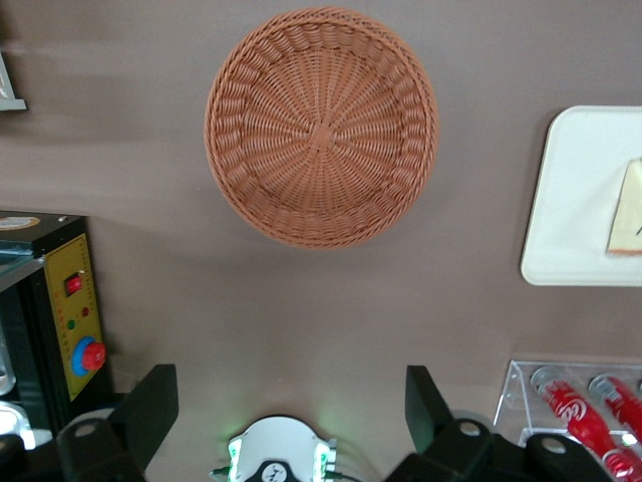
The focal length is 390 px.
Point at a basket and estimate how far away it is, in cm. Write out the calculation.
Location: (322, 123)
Endpoints: (238, 212), (405, 44)
Apparent size = √((405 - 238)² + (212 - 44)²) = 237 px
True size ≈ 29.1 cm
Depth = focal length · true size / apparent size = 390 · 29.1 / 237 = 47.9 cm
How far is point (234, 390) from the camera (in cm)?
69.7
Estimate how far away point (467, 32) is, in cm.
49.6
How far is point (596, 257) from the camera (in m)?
0.602
